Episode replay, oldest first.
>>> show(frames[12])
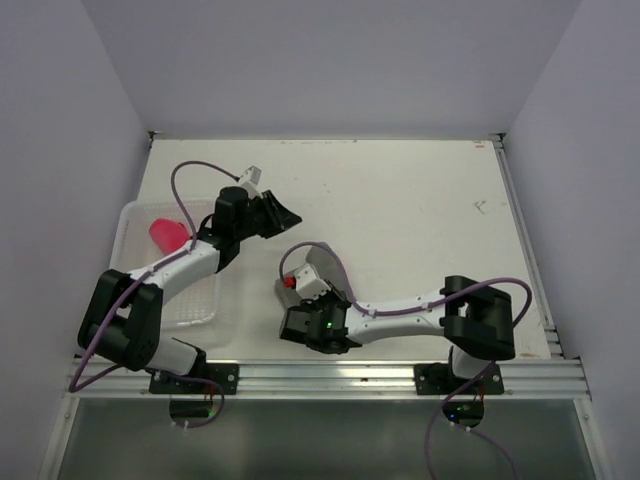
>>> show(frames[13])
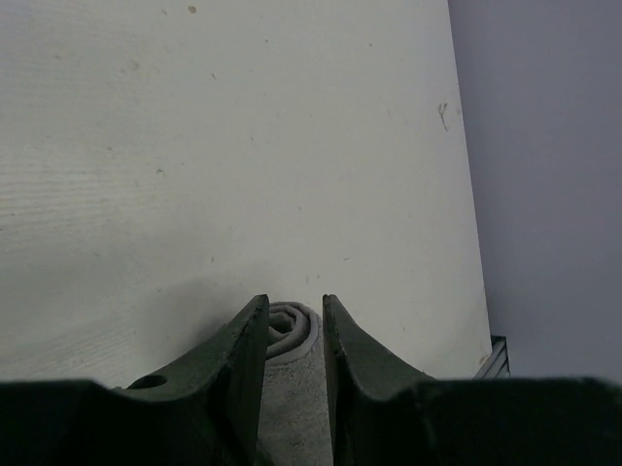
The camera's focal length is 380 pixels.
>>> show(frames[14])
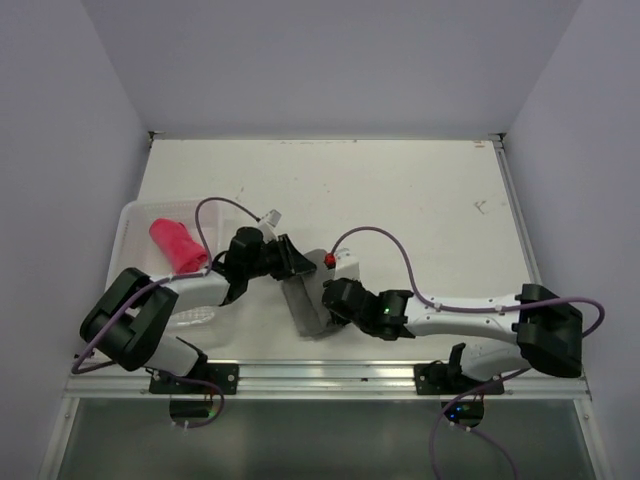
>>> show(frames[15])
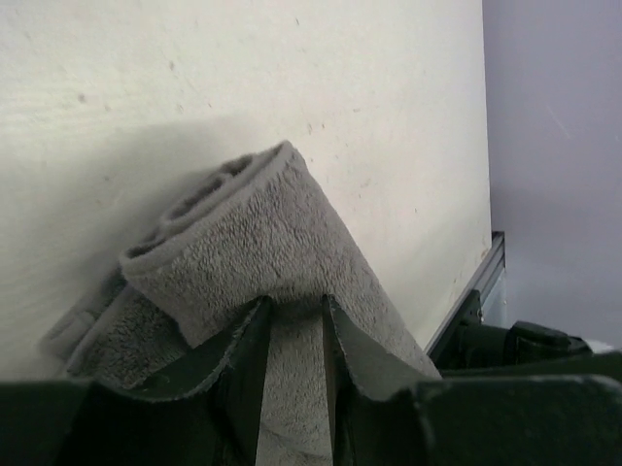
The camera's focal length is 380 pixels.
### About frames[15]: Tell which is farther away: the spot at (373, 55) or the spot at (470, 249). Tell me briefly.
The farther one is the spot at (470, 249).

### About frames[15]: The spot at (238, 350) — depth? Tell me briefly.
About 3.5 inches.

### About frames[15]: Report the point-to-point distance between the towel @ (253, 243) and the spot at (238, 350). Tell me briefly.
It's about 2.0 inches.

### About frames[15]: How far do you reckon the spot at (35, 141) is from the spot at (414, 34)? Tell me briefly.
~14.0 inches

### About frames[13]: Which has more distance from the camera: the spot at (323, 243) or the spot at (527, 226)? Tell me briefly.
That would be the spot at (527, 226).

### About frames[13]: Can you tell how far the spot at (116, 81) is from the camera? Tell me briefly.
The camera is 9.0 inches from the spot at (116, 81).

